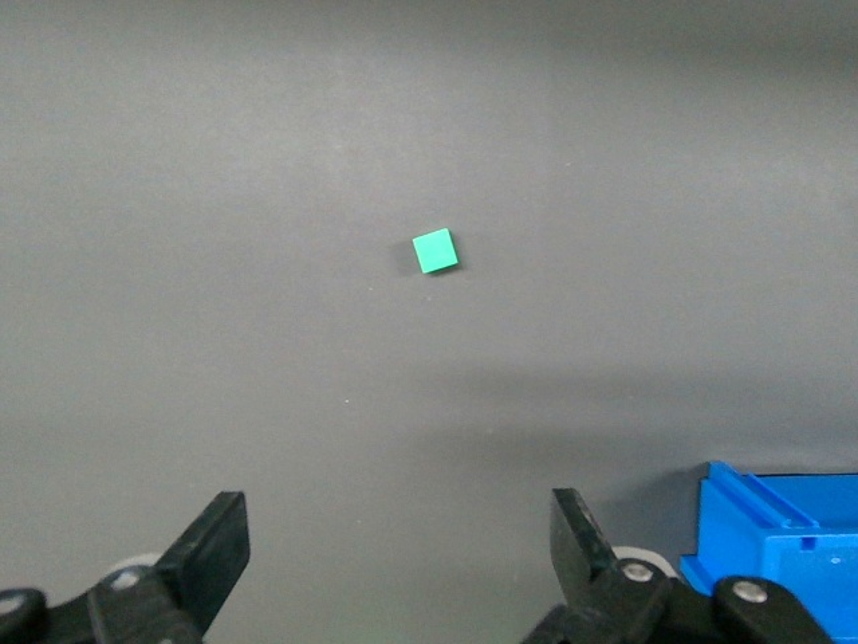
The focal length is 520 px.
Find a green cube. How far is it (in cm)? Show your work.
Pixel: (436, 251)
Edges: (417, 256), (454, 245)
Apparent size = √((454 − 417)² + (256 − 245)²) = 39 px
Actual size ≈ 3.9 cm
Depth = focal length × actual size ÷ apparent size = 520 × 3.9 ÷ 39 = 52.0 cm
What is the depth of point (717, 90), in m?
0.512
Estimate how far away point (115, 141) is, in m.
0.528
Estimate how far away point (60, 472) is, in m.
0.588
